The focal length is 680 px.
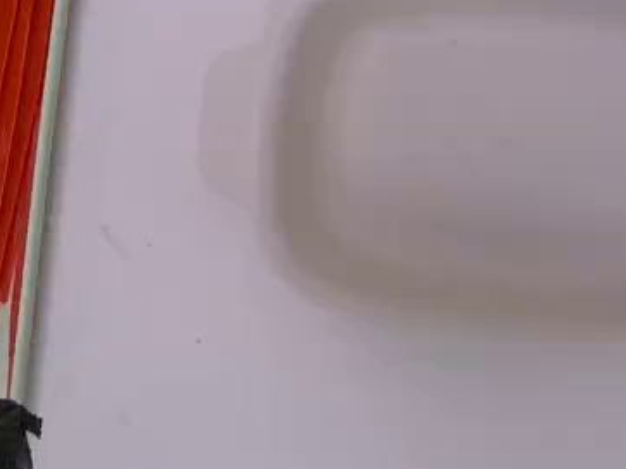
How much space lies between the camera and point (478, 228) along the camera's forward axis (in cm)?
28.4

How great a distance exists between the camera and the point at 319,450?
11.97 inches

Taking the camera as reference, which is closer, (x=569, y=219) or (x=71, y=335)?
(x=569, y=219)

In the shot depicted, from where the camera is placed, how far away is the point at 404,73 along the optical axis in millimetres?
284

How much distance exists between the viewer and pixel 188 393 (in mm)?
313

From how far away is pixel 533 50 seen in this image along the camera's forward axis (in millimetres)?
274

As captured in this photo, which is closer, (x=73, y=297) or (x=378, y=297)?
(x=378, y=297)

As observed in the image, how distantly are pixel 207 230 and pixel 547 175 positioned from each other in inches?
5.89

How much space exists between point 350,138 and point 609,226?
114mm

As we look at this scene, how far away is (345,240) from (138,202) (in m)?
0.096

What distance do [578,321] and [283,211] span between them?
0.131 metres

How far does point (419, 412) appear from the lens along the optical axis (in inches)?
11.62

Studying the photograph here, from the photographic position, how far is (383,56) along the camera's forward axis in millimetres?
285

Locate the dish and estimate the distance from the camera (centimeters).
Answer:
(530, 145), 27.7 centimeters

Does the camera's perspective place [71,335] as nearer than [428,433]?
No

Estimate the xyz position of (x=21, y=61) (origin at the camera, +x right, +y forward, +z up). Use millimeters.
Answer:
(-132, 309, 79)

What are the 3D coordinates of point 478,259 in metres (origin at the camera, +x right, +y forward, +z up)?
(0.070, 0.285, -0.010)

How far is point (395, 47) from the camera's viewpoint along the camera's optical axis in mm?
283
